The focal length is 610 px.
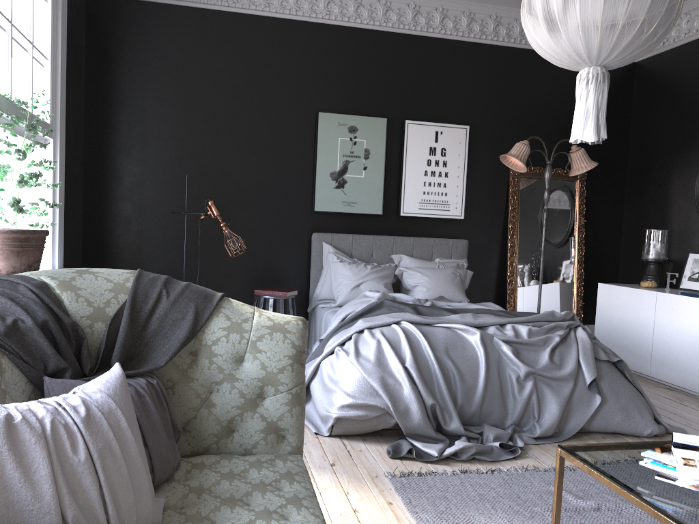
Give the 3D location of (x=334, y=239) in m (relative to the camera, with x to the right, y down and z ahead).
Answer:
(-0.16, -0.38, 6.49)

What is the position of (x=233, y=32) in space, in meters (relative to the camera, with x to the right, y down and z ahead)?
(-1.20, -2.50, 6.25)

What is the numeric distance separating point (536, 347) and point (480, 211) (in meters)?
2.98

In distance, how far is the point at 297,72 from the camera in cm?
642

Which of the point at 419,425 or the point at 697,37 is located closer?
the point at 419,425

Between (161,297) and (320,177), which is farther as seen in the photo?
(320,177)

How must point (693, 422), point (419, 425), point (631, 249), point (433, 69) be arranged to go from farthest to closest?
point (631, 249)
point (433, 69)
point (693, 422)
point (419, 425)

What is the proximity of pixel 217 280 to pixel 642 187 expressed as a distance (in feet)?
16.4

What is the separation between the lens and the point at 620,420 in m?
4.16

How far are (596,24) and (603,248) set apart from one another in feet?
16.3

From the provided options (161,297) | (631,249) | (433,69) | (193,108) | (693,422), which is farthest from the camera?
(631,249)

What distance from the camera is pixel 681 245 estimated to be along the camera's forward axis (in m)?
6.49

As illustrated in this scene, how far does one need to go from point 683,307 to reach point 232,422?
475 centimetres

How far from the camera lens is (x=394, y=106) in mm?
6679

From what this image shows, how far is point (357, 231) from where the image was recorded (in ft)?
22.0

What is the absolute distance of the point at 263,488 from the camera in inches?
80.2

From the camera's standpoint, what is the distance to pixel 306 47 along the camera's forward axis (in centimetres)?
642

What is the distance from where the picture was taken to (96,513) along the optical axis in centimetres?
152

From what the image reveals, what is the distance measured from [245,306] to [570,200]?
5.60 meters

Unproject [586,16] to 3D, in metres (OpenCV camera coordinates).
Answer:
(1.12, -1.22, 2.87)

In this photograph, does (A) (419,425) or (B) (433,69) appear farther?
(B) (433,69)

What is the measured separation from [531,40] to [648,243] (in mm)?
4144

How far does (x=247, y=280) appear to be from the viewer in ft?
21.3
